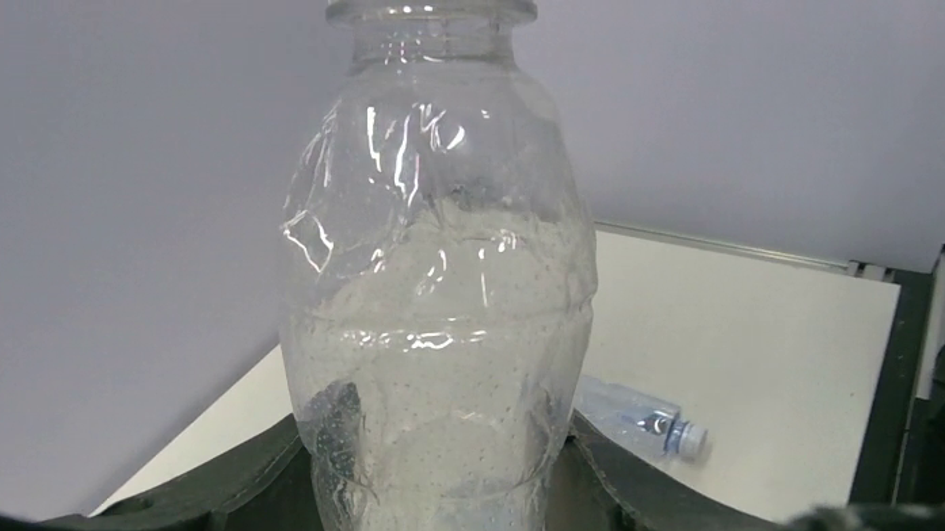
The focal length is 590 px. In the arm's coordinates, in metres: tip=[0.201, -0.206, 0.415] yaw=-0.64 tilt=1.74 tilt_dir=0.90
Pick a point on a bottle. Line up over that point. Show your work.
Bottle: at (439, 277)
Going straight down, the gripper lands: below the picture
Offset right in the picture ≈ 0.014 m
Offset up in the picture ≈ -0.038 m, after correcting for the viewing angle (in raw pixels, the point is above the landing spot)
Picture right, in the arm's axes = (cos(yaw), sin(yaw)) = (cos(-0.64), sin(-0.64)) = (0.802, -0.597)
Picture up, in the arm's axes = (-sin(yaw), cos(yaw)) = (0.597, 0.802)
Move = offset right * picture right + offset up * picture up = 0.014 * (0.802, -0.597) + (-0.038) * (0.597, 0.802) = (-0.011, -0.039) m
Goal = tip + move = (0.201, -0.206) + (-0.011, -0.039) = (0.190, -0.245) m
Distance to move = sqrt((-0.011)^2 + (-0.039)^2) = 0.041 m
Lined up already (within 0.02 m)? 0.041 >= 0.02, so no
